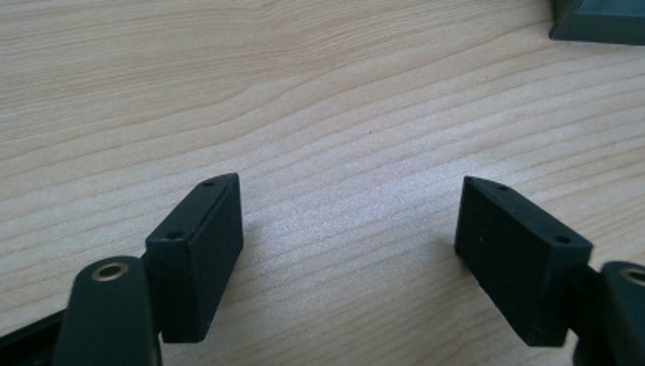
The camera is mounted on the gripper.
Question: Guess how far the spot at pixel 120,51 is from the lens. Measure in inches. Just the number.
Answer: 5.8

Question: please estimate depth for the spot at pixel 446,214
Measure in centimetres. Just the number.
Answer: 11.5

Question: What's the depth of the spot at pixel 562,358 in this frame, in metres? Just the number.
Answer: 0.088

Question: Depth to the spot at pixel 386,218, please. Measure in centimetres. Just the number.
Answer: 11.4

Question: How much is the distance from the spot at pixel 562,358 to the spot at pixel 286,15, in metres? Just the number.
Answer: 0.159

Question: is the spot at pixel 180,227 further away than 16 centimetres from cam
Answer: No.

